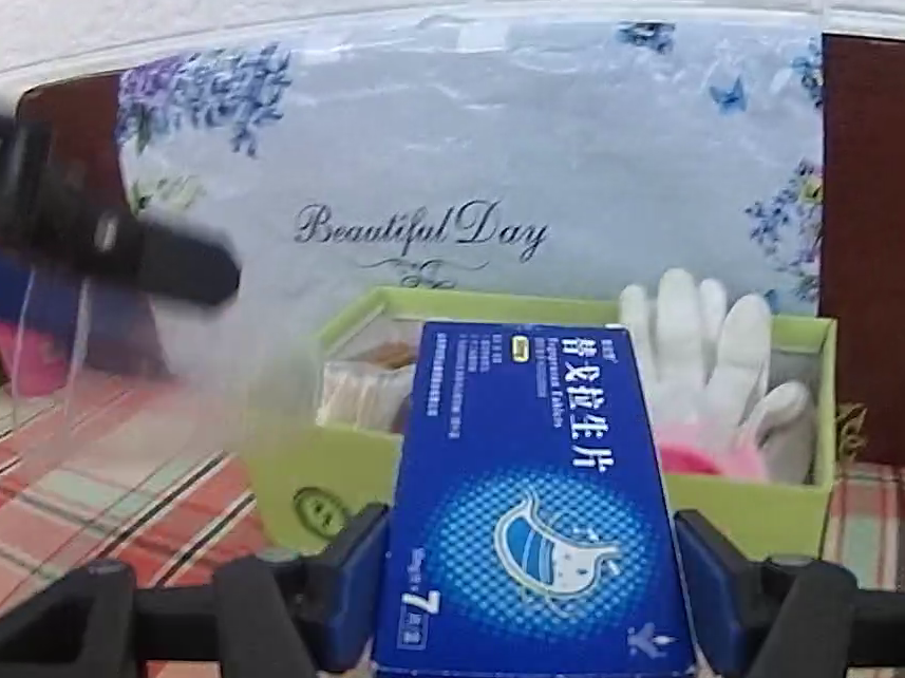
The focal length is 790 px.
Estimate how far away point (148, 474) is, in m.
0.464
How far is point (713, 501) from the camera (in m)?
0.286
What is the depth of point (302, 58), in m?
0.460
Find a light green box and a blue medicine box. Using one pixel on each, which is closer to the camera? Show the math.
Light green box: pixel (318, 474), depth ~ 35.8 cm
Blue medicine box: pixel (529, 594), depth ~ 11.6 cm
Compare the depths: 11.6 < 35.8
Answer: blue medicine box
